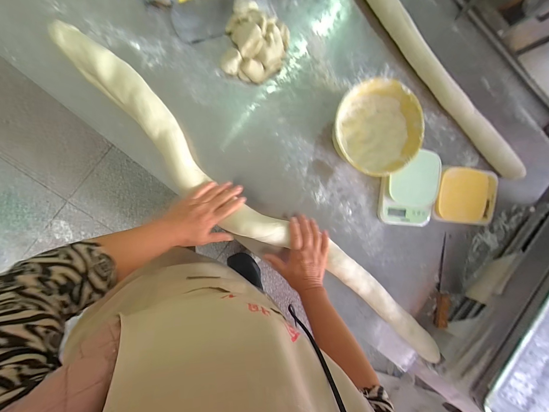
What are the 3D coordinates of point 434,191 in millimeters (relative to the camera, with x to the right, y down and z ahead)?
(418, -38, 619)

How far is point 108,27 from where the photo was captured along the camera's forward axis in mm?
501

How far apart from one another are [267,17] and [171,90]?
26.3cm

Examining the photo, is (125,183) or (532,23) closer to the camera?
(125,183)

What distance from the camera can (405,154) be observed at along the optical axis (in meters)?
0.55

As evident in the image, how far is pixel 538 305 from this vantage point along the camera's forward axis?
23.67 inches

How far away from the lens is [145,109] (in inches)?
18.37

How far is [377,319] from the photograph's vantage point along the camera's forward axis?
2.154 feet

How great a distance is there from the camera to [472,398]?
0.60 m

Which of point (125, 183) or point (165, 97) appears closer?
point (165, 97)

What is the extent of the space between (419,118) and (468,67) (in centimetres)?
31.2

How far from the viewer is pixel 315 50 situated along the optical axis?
0.58 m

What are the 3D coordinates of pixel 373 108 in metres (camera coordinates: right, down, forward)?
(0.239, -0.234, 0.569)

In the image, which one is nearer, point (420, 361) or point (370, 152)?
point (370, 152)

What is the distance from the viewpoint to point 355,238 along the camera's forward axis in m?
0.62

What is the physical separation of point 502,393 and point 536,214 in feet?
1.72

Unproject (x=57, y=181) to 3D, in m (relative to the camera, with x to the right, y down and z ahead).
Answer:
(-1.076, -0.124, 1.174)

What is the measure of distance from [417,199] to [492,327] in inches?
16.14

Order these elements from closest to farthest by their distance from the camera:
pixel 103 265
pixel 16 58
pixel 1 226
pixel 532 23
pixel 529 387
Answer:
pixel 103 265
pixel 16 58
pixel 529 387
pixel 1 226
pixel 532 23

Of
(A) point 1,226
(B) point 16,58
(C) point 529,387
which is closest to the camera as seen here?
(B) point 16,58

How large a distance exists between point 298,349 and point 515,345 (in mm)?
737

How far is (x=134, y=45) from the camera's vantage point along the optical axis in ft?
1.67

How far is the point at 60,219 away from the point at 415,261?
5.118 ft
